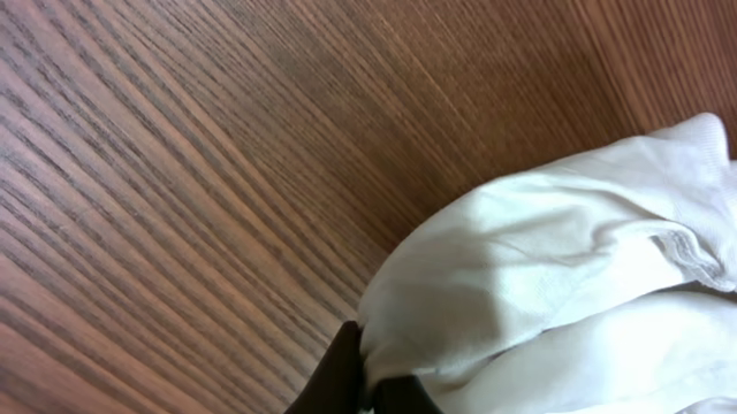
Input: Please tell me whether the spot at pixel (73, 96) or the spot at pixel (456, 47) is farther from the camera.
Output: It would be the spot at pixel (456, 47).
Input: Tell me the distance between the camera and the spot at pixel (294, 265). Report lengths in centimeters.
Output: Looks like 14.0 centimetres.
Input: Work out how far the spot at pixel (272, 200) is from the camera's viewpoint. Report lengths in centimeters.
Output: Roughly 13.1 centimetres from the viewpoint.
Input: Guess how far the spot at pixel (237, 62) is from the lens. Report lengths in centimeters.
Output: Roughly 11.6 centimetres from the viewpoint.
